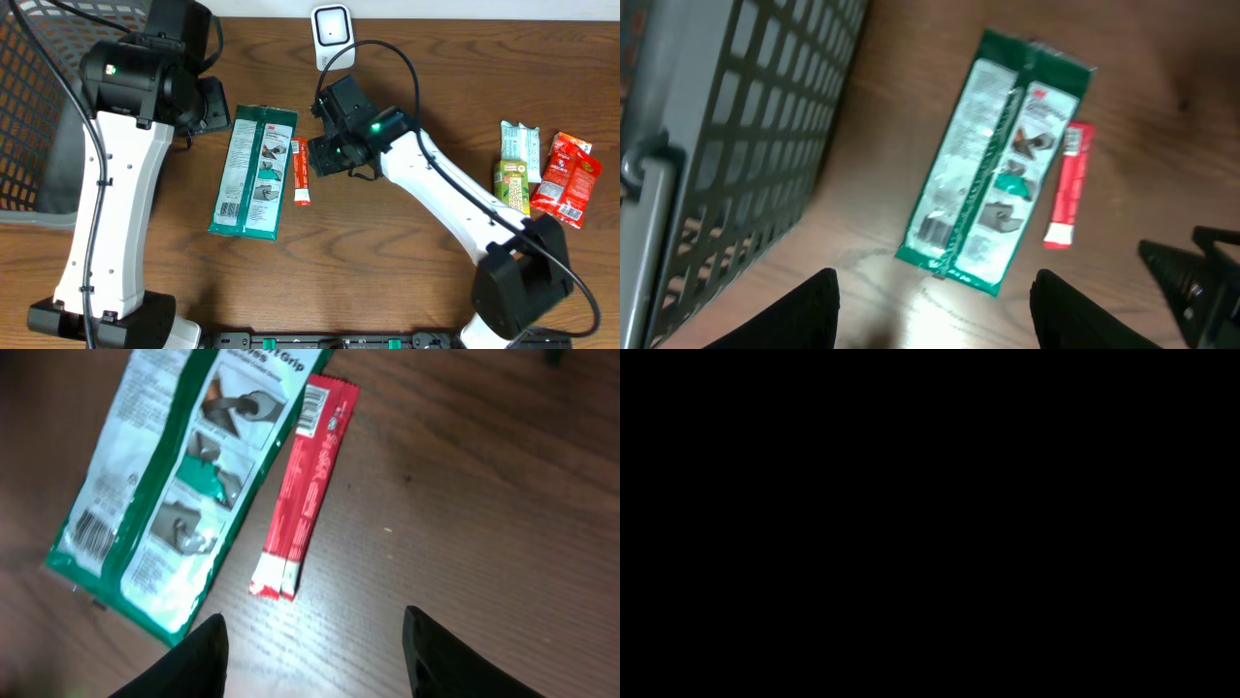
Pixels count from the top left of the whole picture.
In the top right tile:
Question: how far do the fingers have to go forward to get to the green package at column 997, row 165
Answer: 27.2cm.

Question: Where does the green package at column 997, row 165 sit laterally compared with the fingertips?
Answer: 7.8cm to the right.

